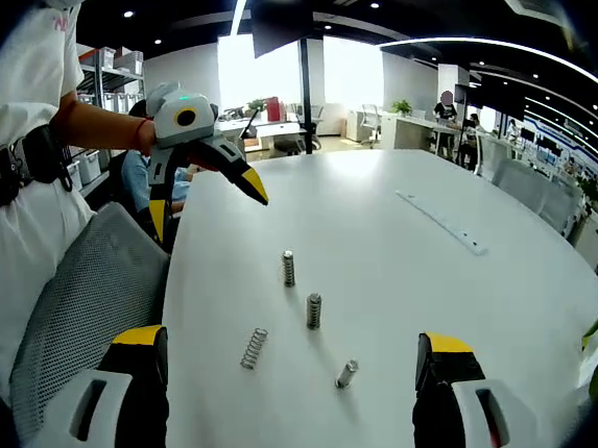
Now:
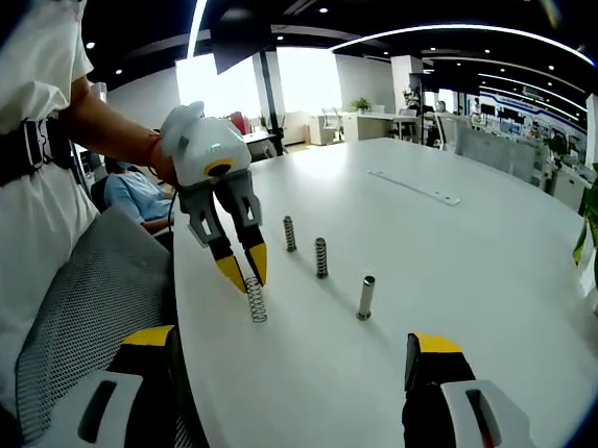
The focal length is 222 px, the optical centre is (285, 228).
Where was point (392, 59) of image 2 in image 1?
[440, 66]
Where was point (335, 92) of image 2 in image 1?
[378, 89]
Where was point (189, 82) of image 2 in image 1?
[229, 60]
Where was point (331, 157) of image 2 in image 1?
[360, 166]
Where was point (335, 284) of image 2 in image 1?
[324, 342]
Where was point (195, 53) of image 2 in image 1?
[239, 31]
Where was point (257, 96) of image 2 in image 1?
[298, 82]
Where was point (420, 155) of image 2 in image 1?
[453, 181]
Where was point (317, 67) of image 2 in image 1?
[363, 62]
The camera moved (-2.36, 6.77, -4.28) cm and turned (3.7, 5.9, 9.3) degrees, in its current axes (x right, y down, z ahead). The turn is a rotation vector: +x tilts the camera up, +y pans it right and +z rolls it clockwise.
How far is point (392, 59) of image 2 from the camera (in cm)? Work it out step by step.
Same point in image 1: (440, 66)
Lens distortion: too large to triangulate
Depth by eye ≈ 415.8 cm
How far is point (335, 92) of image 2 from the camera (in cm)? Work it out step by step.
Same point in image 1: (378, 89)
Lens distortion: too large to triangulate
Depth by eye ≈ 444.9 cm
